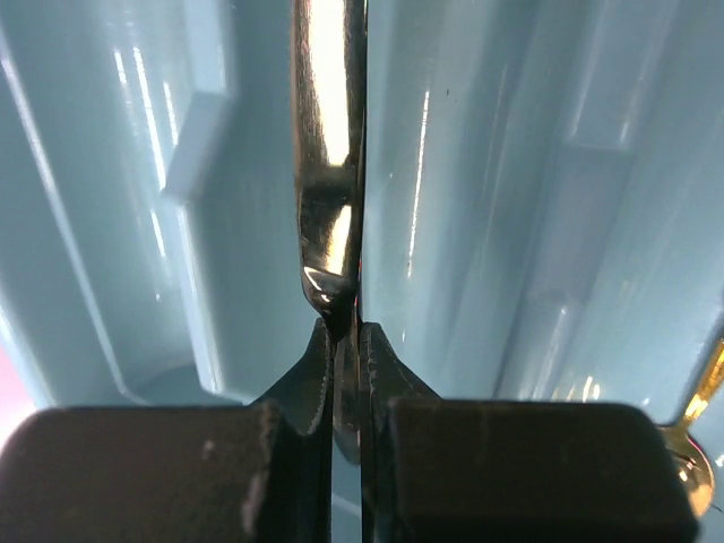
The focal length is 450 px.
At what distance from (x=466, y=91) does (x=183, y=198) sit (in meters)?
0.105

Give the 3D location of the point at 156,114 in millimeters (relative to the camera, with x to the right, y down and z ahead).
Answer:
(-102, -79, 218)

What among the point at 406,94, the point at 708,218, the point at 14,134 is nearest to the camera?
the point at 708,218

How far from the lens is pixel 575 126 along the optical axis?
145 mm

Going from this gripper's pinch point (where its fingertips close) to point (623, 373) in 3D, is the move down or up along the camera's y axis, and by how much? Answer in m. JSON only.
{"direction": "down", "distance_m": 0.022}

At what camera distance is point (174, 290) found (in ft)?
0.936

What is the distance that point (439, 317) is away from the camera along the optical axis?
0.208m

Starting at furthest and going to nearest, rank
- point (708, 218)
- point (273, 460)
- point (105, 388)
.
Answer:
point (105, 388) > point (708, 218) > point (273, 460)

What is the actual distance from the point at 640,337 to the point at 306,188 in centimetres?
14.1

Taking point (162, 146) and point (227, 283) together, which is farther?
point (162, 146)

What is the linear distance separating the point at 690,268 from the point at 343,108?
13.0 cm

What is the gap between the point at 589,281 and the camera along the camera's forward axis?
0.544ft

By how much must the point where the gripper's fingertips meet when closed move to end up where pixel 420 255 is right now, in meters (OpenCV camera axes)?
(0.029, -0.027, 0.049)

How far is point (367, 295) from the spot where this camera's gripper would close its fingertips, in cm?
7.6

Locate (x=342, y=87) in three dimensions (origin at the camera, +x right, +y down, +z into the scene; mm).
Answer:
(-5, -41, 97)

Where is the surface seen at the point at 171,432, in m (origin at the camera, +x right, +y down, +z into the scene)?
(-0.014, 0.012, 0.032)

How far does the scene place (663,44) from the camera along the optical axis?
127mm

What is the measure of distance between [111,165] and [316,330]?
0.178 m

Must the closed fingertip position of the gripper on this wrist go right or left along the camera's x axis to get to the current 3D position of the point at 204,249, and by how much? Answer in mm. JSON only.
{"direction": "left", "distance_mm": 53}

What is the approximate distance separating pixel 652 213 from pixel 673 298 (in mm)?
33

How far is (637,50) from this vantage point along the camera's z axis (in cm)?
13.0

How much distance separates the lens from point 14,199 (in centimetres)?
21.2

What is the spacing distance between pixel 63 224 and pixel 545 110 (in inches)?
9.35

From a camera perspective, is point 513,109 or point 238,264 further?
point 238,264

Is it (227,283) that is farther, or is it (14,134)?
(14,134)

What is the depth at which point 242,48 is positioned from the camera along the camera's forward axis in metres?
0.145

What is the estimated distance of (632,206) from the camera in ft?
0.485
